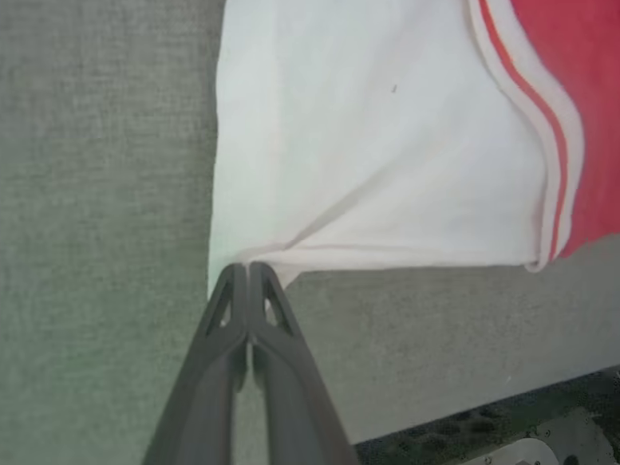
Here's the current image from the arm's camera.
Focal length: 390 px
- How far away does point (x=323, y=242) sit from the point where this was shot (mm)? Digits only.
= 140
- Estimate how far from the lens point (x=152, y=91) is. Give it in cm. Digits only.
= 11.9
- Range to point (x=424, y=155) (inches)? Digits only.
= 5.8
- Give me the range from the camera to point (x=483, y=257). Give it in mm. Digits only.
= 177
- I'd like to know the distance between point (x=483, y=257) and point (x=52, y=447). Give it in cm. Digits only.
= 17.9
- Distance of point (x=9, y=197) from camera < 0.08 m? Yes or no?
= no
